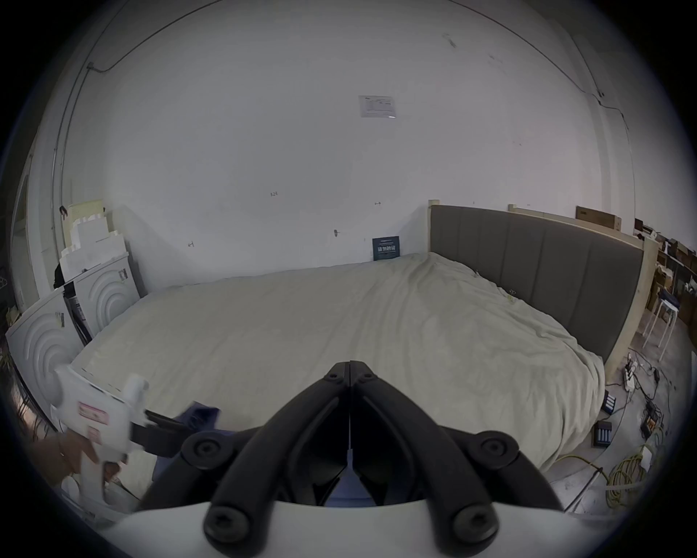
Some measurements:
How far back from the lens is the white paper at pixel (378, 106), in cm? 97.7 cm
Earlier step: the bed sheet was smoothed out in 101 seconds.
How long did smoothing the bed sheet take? 101 seconds
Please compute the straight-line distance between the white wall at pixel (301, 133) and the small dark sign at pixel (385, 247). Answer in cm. 88.4 cm
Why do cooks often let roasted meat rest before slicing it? Resting helps the meat keep more of its juices when it is cut.
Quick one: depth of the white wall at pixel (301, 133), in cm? 99.4 cm
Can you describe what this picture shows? A wide-angle view over a bed with a pale sheet against a white wall, with a black gripper in front and a hand holding a white device at the left.
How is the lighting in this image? Rather dim, with dark corners
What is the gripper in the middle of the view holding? Nothing can be seen held between its closed tips.
